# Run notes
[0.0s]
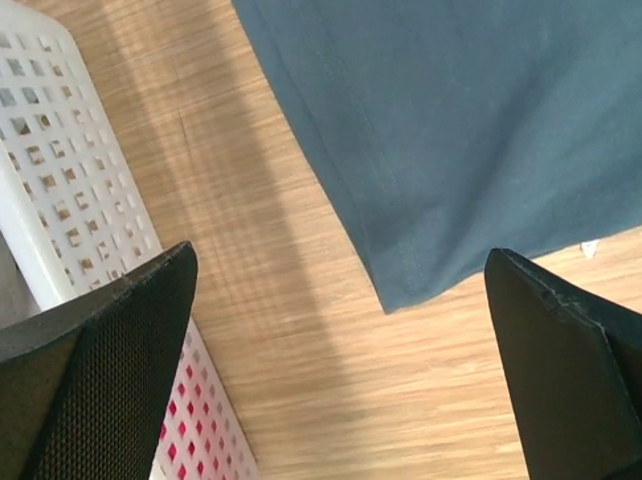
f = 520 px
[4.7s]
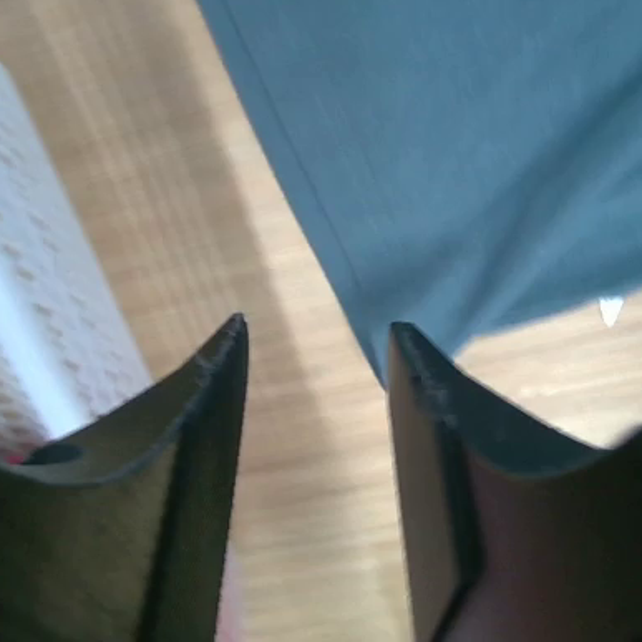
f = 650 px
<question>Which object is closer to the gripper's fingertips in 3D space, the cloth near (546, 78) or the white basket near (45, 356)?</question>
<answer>The white basket</answer>
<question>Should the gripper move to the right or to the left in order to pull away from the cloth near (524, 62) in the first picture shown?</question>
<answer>Left</answer>
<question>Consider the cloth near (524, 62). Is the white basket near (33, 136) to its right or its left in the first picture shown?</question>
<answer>Left</answer>
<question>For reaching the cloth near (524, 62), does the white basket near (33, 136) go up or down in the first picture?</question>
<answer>Up</answer>
